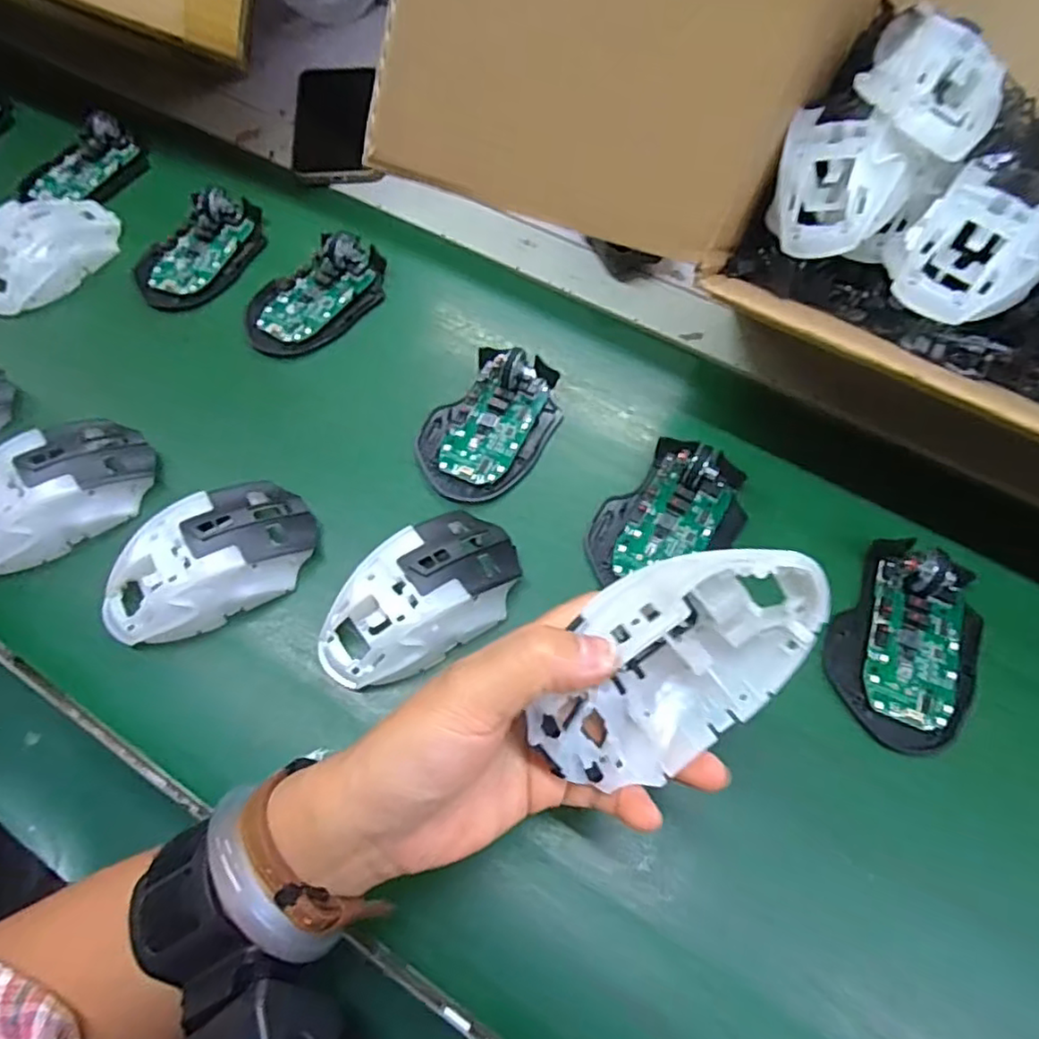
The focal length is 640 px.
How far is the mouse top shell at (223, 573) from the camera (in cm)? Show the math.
Edge pixels: (101, 619), (313, 515)
Real span: about 12.9 cm
Span in the image = sqrt((313 - 101)^2 + (619 - 515)^2) = 236 px
Depth = focal length * real span / span in the image = 640 * 12.9 / 236 = 35.0 cm
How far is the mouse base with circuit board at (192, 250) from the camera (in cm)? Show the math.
Edge pixels: (247, 199), (158, 310)
Real span: about 10.5 cm
Span in the image = sqrt((247 - 158)^2 + (310 - 199)^2) = 142 px
Depth = focal length * real span / span in the image = 640 * 10.5 / 142 = 47.3 cm
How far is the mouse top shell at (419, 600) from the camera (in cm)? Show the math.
Edge pixels: (318, 661), (509, 536)
Real span: about 12.1 cm
Span in the image = sqrt((509 - 318)^2 + (661 - 536)^2) = 228 px
Depth = focal length * real span / span in the image = 640 * 12.1 / 228 = 34.0 cm
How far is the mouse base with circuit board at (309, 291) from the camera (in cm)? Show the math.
Edge pixels: (258, 351), (376, 247)
Real span: about 11.2 cm
Span in the image = sqrt((376 - 258)^2 + (351 - 247)^2) = 157 px
Depth = focal length * real span / span in the image = 640 * 11.2 / 157 = 45.7 cm
